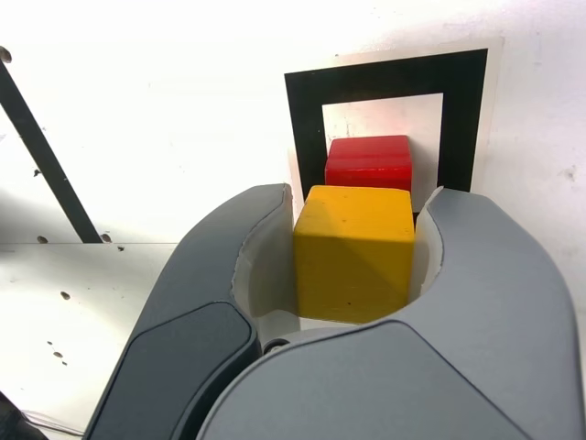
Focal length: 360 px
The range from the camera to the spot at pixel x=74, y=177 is 25 cm.
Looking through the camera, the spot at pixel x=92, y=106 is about 22 cm away.
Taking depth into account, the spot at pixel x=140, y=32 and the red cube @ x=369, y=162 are 14 cm apart.
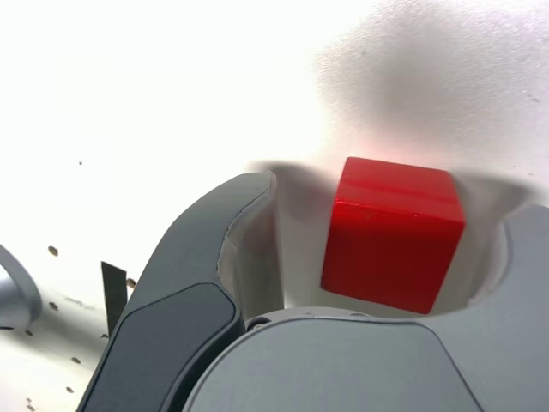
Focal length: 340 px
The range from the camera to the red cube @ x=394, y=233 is 11 cm.
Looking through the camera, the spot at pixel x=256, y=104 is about 14 cm away.
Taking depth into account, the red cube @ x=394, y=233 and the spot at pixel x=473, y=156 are 5 cm apart.
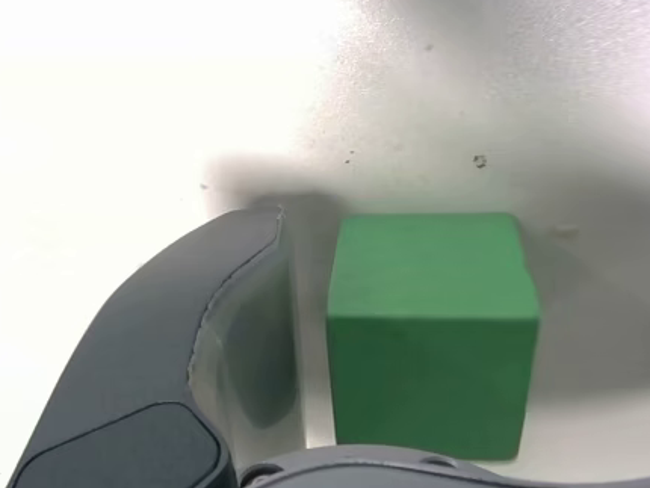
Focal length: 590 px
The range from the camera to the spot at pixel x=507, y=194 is 14 cm.
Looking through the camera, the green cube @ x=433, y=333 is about 11 cm away.
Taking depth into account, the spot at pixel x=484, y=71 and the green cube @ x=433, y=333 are 6 cm apart.
